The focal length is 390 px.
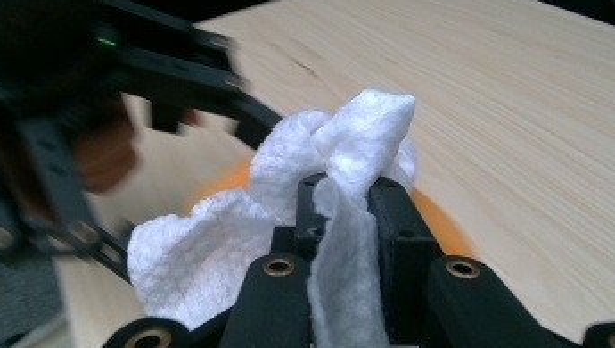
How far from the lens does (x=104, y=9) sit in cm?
16.1

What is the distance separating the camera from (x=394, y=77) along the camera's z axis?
388 millimetres

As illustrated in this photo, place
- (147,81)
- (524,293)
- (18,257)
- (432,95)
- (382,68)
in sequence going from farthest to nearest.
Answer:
(382,68)
(432,95)
(524,293)
(147,81)
(18,257)

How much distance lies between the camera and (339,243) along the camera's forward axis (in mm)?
79

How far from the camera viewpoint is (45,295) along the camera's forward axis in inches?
38.31

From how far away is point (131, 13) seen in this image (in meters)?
0.168

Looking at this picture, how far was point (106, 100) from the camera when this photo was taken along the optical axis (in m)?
0.160

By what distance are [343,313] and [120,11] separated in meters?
0.160

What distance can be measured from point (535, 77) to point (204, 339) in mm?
414

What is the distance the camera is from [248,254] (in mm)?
106

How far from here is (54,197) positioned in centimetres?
12.4

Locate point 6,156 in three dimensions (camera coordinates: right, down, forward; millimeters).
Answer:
(-106, -6, 136)

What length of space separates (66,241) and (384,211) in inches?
3.98

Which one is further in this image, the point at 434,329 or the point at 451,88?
the point at 451,88

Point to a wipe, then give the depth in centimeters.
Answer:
[336, 165], 10.3 centimeters

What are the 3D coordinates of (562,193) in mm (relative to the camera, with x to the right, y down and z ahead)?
(180, 14, 272)

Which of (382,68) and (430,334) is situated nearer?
(430,334)

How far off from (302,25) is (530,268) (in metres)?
0.378
